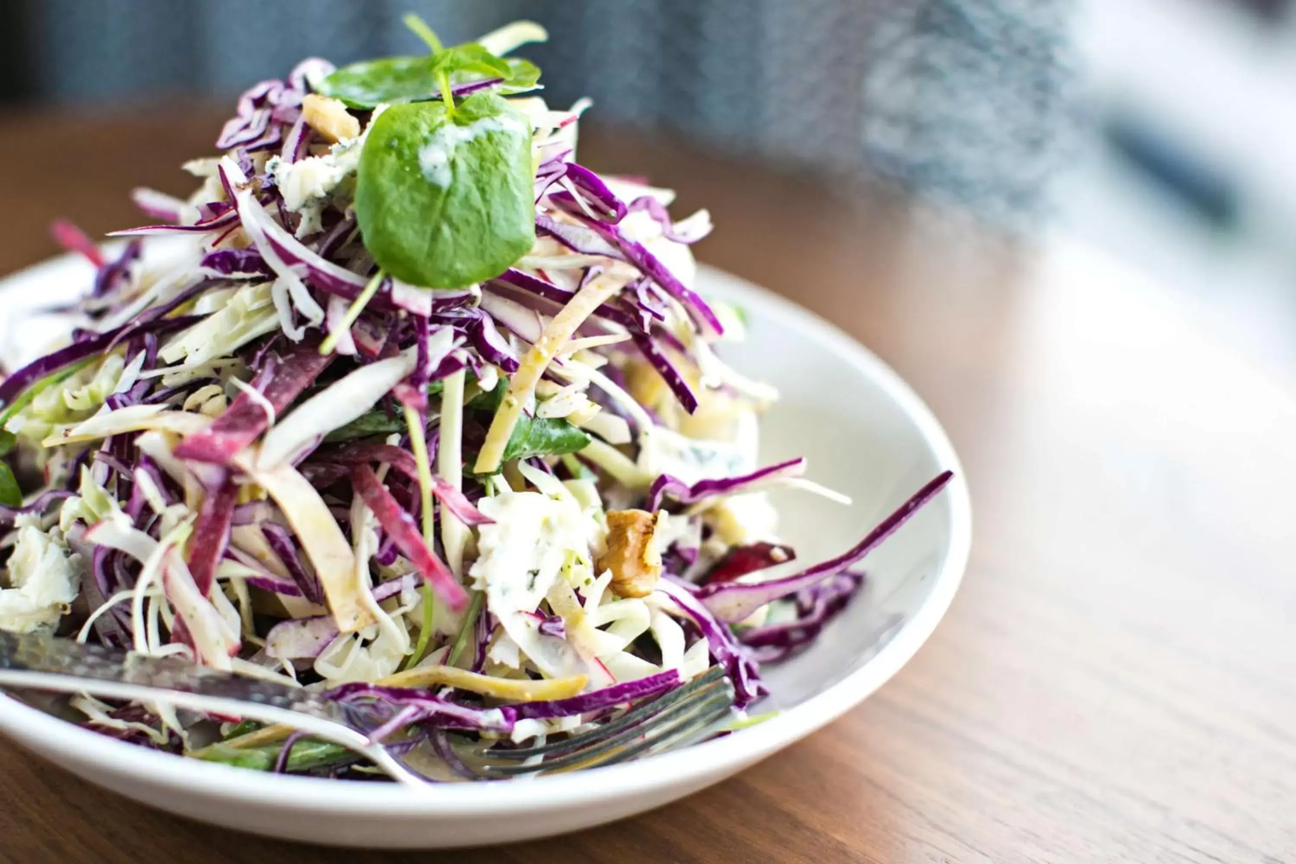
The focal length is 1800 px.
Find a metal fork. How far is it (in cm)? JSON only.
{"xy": [620, 732], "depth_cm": 35.8}
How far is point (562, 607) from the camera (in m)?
0.371
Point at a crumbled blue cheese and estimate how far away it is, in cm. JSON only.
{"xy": [530, 567], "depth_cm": 36.7}
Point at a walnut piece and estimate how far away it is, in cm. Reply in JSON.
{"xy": [633, 552], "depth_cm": 38.2}
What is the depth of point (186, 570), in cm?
35.4
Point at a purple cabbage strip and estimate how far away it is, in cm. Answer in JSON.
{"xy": [778, 588], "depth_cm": 40.2}
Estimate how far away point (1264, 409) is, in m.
0.530
